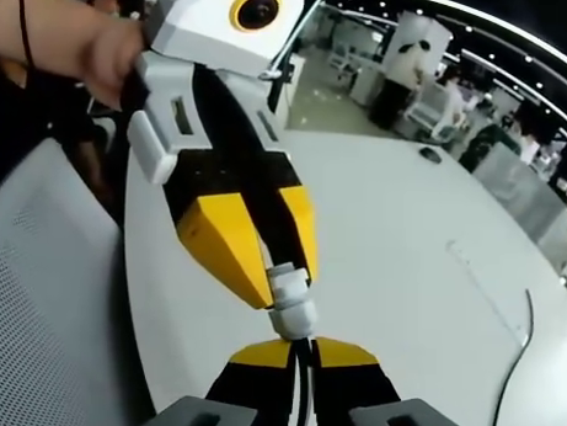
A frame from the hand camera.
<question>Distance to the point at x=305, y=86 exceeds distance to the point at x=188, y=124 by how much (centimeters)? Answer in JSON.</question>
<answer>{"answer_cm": 354.2}</answer>
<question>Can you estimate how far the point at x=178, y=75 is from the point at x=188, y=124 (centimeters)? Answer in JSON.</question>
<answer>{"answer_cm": 3.3}</answer>
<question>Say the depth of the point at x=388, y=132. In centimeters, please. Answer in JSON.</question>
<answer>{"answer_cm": 316.0}</answer>
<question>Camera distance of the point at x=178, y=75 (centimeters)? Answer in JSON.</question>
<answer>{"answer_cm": 11.0}</answer>
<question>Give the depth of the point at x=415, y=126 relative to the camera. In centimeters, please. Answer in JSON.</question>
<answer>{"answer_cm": 263.9}</answer>
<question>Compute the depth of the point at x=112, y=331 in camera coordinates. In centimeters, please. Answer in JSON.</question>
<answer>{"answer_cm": 22.2}</answer>
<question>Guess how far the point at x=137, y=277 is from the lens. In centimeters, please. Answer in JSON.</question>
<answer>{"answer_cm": 27.6}</answer>
